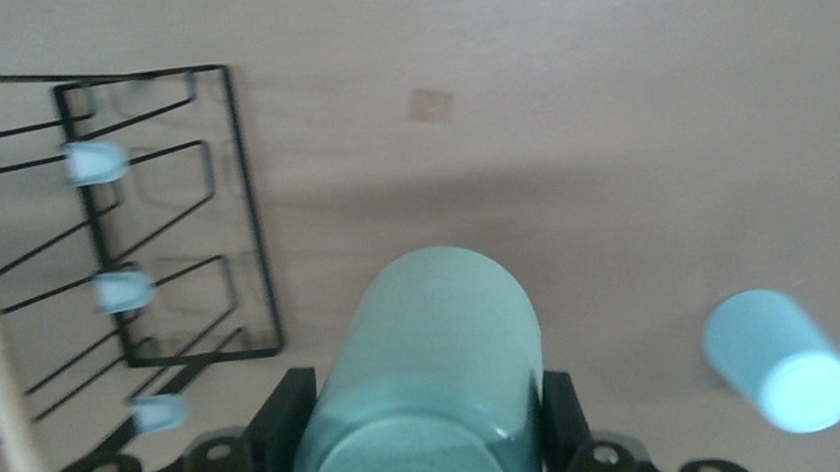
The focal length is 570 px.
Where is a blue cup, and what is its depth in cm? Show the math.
Pixel: (765, 345)
Edges: (745, 397), (817, 325)
Size in the image = √((817 − 745)² + (397 − 325)²) = 102 px
Physical size ≈ 7.0 cm
Depth = focal length × physical size / size in the image = 570 × 7.0 / 102 = 39.1 cm
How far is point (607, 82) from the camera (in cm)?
39.5
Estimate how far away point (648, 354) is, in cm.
43.7
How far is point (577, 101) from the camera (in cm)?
39.9
